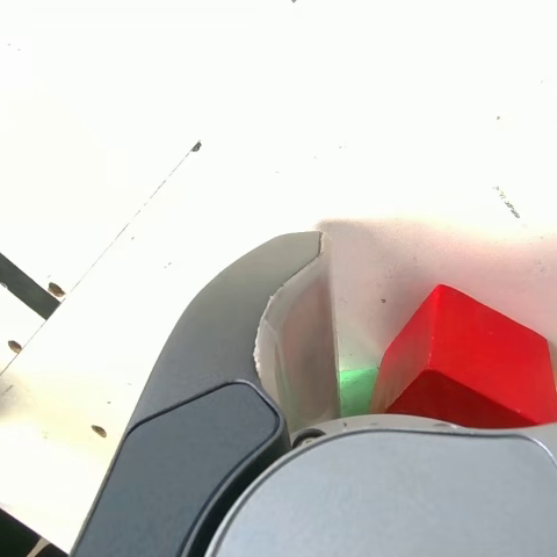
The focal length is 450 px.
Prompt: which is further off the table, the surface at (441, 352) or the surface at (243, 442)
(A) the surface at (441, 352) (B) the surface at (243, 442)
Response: B

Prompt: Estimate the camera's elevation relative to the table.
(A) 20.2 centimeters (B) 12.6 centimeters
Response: B

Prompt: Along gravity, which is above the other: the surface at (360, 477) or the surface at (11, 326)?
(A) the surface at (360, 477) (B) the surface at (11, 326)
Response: A

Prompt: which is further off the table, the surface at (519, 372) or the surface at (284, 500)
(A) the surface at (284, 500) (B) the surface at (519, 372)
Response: A

